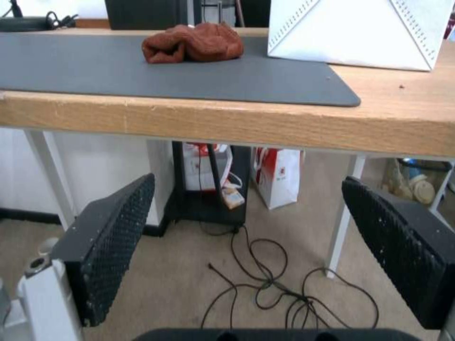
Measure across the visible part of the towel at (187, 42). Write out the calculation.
Actual size ≈ 13.5 cm
Endpoints: (141, 44), (241, 41)
Size in the image = sqrt((241 - 141)^2 + (44 - 41)^2) = 100 px
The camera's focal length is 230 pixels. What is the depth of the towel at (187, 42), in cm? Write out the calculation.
Depth = focal length * actual size / size in the image = 230 * 13.5 / 100 = 31.1 cm
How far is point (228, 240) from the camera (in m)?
1.17
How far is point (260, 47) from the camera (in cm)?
41.2
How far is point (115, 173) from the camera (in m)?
1.11
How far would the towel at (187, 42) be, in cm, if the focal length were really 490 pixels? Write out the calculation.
Depth = focal length * actual size / size in the image = 490 * 13.5 / 100 = 66.2 cm
